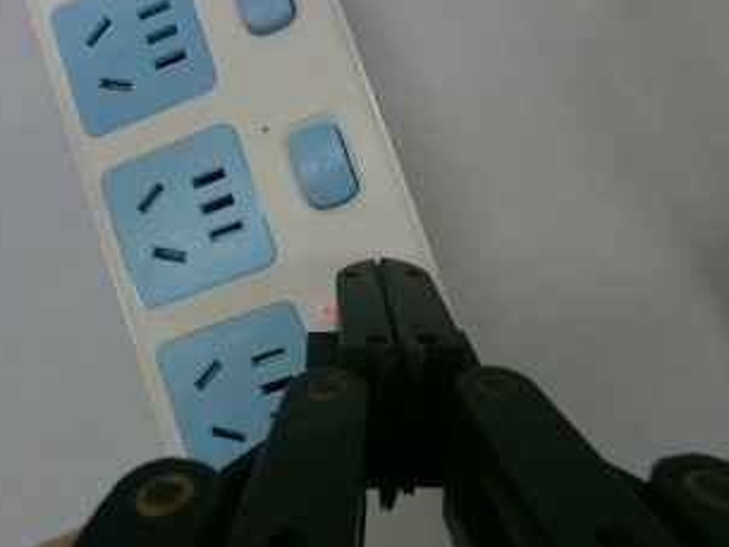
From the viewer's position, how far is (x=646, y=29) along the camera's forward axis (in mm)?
138

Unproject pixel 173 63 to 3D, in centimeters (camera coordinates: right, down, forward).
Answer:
(-4.4, -4.9, 11.7)

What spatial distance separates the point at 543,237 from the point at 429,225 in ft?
0.098

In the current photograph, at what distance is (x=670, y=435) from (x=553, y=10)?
0.115 metres

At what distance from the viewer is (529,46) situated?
0.461 feet

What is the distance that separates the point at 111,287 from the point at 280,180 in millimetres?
68

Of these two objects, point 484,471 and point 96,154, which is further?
point 96,154

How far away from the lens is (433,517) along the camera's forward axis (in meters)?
0.094

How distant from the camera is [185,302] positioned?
11.5 centimetres

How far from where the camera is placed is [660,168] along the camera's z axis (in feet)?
0.448

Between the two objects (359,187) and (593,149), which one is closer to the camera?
(359,187)

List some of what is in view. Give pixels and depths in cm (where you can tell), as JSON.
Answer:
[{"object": "power strip", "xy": [113, 256], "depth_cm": 11.7}, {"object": "small red light", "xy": [328, 309]}, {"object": "blue rocker switches", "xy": [323, 163], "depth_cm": 11.2}]

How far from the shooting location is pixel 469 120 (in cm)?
14.1

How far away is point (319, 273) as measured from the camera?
11.3 centimetres

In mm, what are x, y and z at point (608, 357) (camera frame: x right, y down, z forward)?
(62, 21, 136)

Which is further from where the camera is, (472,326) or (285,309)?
(472,326)

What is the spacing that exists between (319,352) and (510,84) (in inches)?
3.79

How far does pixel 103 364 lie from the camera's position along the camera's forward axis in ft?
0.478
